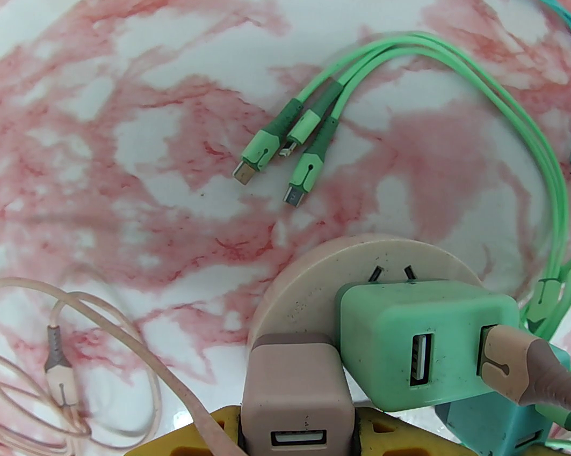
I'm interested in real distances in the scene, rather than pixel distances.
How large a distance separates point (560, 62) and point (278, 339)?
0.719ft

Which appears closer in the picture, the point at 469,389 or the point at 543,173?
the point at 469,389

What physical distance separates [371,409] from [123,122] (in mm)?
140

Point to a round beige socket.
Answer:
[309,290]

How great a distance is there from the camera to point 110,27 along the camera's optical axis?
0.135 m

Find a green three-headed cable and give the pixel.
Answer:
(307, 124)

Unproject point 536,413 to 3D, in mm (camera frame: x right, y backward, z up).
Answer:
(74, -76, -54)

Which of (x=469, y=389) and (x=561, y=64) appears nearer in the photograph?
(x=469, y=389)

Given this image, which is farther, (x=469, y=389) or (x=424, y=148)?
(x=424, y=148)

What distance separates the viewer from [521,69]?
14.7 centimetres

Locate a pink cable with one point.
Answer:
(60,382)

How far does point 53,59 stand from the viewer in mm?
133

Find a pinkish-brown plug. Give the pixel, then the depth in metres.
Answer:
[295,398], 0.071 metres

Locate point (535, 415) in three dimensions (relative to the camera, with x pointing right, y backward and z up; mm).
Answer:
(74, -76, -55)

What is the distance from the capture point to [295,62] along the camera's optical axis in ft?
0.462

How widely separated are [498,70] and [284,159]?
0.397 feet

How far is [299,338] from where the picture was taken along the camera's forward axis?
10.9cm

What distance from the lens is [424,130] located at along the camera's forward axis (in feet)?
0.477

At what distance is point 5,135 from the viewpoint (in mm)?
133

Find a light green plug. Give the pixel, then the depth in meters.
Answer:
[421, 345], 0.074 meters

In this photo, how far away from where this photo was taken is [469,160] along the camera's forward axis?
14.7cm

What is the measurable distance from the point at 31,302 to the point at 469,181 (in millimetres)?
213
